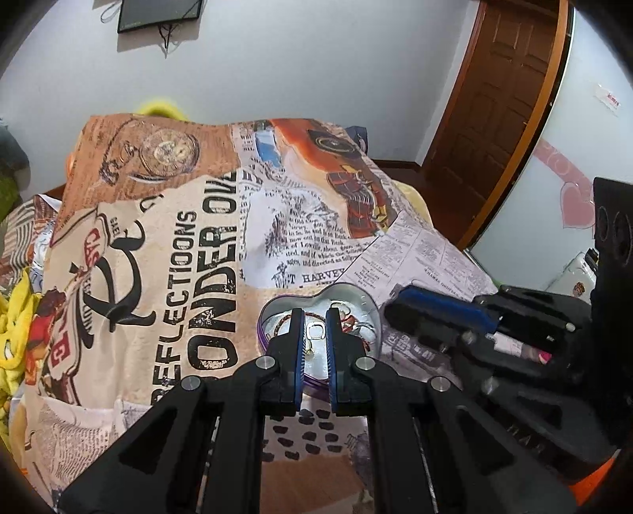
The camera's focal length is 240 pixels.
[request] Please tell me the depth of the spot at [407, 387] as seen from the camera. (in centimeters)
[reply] 7
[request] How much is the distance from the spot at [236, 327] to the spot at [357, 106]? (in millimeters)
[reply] 1627
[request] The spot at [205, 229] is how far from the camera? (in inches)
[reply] 10
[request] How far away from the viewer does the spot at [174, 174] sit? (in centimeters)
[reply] 37
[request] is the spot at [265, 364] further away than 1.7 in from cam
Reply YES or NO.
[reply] YES.
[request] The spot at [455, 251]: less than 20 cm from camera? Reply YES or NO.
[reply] NO.
